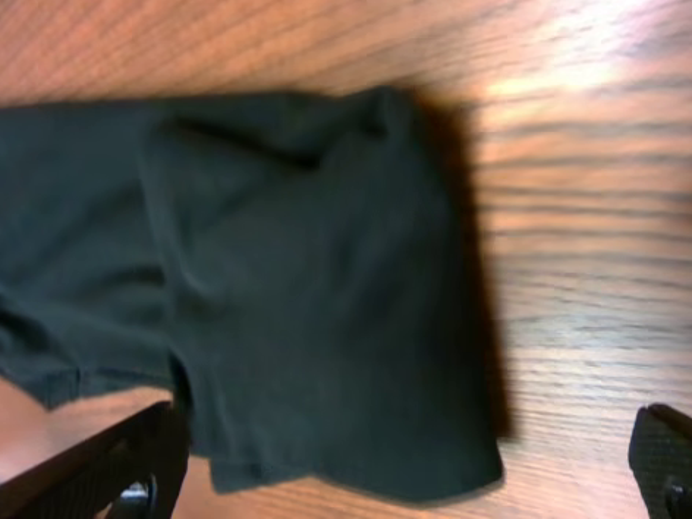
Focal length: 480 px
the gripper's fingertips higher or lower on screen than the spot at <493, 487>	higher
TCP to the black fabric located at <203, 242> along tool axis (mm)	88
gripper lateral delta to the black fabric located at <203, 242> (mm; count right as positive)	-76
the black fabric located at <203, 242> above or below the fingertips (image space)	above
